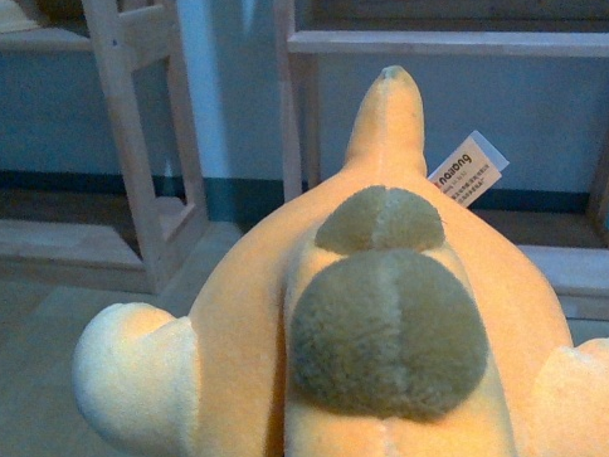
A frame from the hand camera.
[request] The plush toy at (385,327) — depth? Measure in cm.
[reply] Along the camera's viewing axis, the plush toy at (385,327) is 6.3 centimetres out.
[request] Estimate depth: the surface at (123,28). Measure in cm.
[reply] The z-distance from the camera to the surface at (123,28) is 91.5 centimetres.
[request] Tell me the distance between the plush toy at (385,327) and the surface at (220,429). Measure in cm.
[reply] The plush toy at (385,327) and the surface at (220,429) sit about 7.2 centimetres from each other.
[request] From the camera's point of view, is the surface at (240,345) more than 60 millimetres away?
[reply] yep
